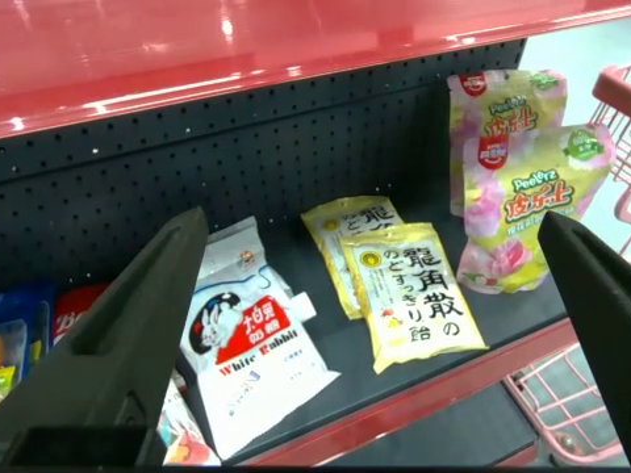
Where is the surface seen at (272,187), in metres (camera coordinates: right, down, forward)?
(-0.057, -0.066, 0.591)

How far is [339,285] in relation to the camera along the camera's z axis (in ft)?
1.79

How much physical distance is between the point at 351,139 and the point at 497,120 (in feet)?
0.64

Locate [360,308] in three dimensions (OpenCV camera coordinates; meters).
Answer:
(0.055, 0.087, 0.518)

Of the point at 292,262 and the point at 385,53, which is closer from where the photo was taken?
the point at 385,53

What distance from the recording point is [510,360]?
506 millimetres

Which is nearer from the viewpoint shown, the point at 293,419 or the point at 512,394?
the point at 293,419

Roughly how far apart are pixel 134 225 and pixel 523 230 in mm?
470

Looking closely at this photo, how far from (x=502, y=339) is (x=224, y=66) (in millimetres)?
480

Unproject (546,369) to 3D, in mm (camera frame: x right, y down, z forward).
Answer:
(520, 301, 934)

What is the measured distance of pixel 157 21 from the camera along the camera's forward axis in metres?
0.12

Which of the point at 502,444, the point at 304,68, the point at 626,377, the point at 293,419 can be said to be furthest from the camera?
the point at 502,444

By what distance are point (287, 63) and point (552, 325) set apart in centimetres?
51.4

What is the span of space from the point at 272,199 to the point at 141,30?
48.0cm

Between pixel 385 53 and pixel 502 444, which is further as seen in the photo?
pixel 502 444

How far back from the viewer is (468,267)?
0.53 meters

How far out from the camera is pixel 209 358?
452 millimetres

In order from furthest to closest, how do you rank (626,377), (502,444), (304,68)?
(502,444), (304,68), (626,377)

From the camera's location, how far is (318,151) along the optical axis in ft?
1.91

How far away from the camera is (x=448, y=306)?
0.51 metres

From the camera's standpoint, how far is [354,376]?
47.2 cm

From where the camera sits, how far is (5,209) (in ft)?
1.59

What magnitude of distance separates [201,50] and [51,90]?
0.04 m
